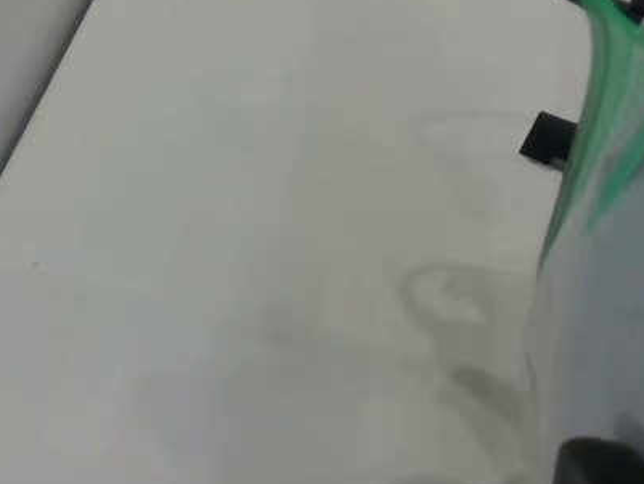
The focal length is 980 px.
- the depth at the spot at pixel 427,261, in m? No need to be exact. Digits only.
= 0.51
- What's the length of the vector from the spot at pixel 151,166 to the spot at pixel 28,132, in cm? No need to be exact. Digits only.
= 7
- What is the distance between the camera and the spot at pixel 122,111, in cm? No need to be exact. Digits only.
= 56
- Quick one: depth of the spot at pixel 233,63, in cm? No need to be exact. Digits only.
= 60
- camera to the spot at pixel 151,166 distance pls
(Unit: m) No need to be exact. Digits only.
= 0.53
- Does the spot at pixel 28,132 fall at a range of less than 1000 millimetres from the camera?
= yes
